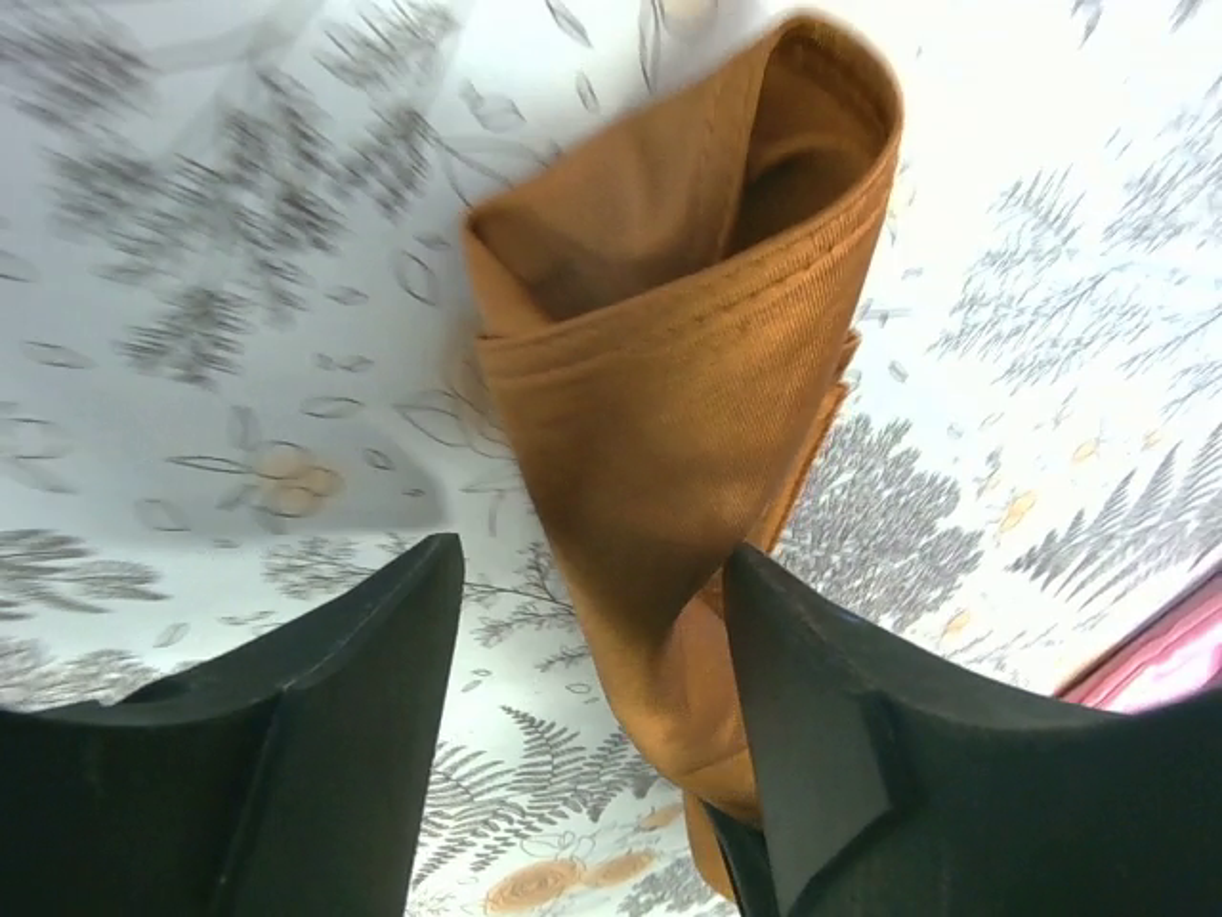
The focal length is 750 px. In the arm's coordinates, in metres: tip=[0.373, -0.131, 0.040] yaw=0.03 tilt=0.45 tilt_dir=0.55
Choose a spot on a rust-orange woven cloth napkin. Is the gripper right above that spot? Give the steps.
Rust-orange woven cloth napkin: pixel (652, 268)
Spot straight below the gripper: (589, 556)
Error right in the image ≈ 0.014 m
Error up in the image ≈ 0.057 m
Image right, in the arm's axes = (cos(yaw), sin(yaw)) = (cos(0.03), sin(0.03)) = (1.000, 0.030)
Image up, in the arm's axes = (-sin(yaw), cos(yaw)) = (-0.030, 1.000)
Move = error right · image right + error up · image up = 0.014 · (1.000, 0.030) + 0.057 · (-0.030, 1.000) = (0.012, 0.057) m
Target = tip + move = (0.373, -0.131) + (0.012, 0.057) = (0.385, -0.074) m
Length of the move = √(0.012² + 0.057²) = 0.058 m
Lined up (within 0.02 m)? 0.058 ≥ 0.02, so no
